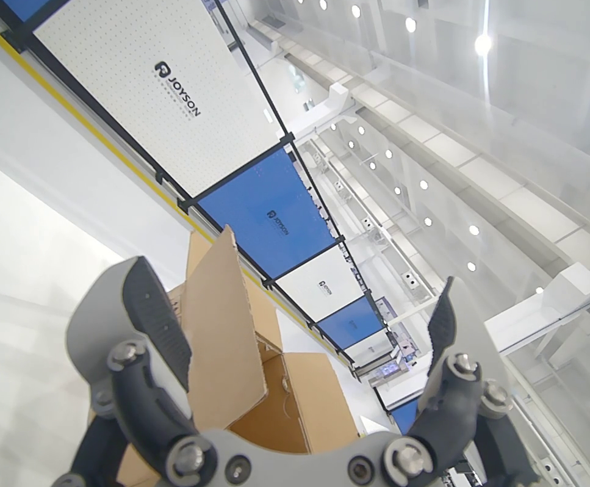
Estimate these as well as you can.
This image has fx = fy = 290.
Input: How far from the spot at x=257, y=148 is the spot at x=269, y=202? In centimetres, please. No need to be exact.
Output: 58 centimetres
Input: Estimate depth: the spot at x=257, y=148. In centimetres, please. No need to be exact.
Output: 259 centimetres
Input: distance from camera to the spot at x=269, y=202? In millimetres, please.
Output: 2987 millimetres
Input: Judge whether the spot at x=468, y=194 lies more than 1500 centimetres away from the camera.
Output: No
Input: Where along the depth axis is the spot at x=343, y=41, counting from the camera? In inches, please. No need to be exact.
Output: 408 inches
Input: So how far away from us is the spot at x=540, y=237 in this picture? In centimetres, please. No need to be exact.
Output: 690 centimetres
